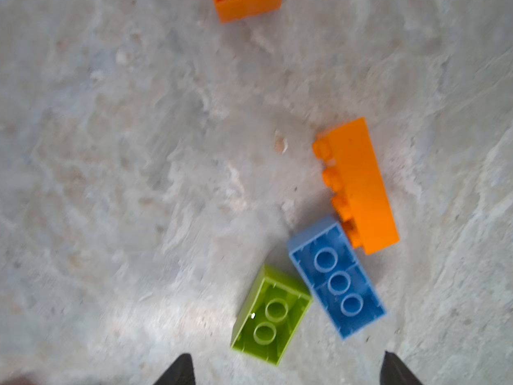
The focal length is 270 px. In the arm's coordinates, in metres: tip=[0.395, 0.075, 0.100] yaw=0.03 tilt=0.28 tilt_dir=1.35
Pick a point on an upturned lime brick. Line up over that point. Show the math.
Upturned lime brick: at (271, 316)
Going straight down, the gripper lands at: (277, 276)
Offset right in the image ≈ -0.003 m
Offset up in the image ≈ -0.023 m
Image right, in the arm's axes = (cos(yaw), sin(yaw)) = (cos(0.03), sin(0.03)) = (1.000, 0.030)
Image up, in the arm's axes = (-sin(yaw), cos(yaw)) = (-0.030, 1.000)
Move = offset right × image right + offset up × image up = -0.003 × (1.000, 0.030) + (-0.023) × (-0.030, 1.000) = (-0.002, -0.023) m
New position = tip + move = (0.395, 0.075) + (-0.002, -0.023) = (0.393, 0.052) m
Length of the move = √((-0.002)² + (-0.023)²) = 0.023 m
Lined up before moving (within 0.02 m)? 0.023 ≥ 0.02, so no
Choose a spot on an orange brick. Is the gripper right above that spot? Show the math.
Orange brick: at (360, 187)
Going straight down, the gripper lands at: (277, 276)
Offset right in the image ≈ 0.043 m
Offset up in the image ≈ 0.052 m
Image right, in the arm's axes = (cos(yaw), sin(yaw)) = (cos(0.03), sin(0.03)) = (1.000, 0.030)
Image up, in the arm's axes = (-sin(yaw), cos(yaw)) = (-0.030, 1.000)
Move = offset right × image right + offset up × image up = 0.043 × (1.000, 0.030) + 0.052 × (-0.030, 1.000) = (0.041, 0.053) m
New position = tip + move = (0.395, 0.075) + (0.041, 0.053) = (0.436, 0.128) m
Length of the move = √(0.041² + 0.053²) = 0.067 m
Lined up (within 0.02 m)? 0.067 ≥ 0.02, so no
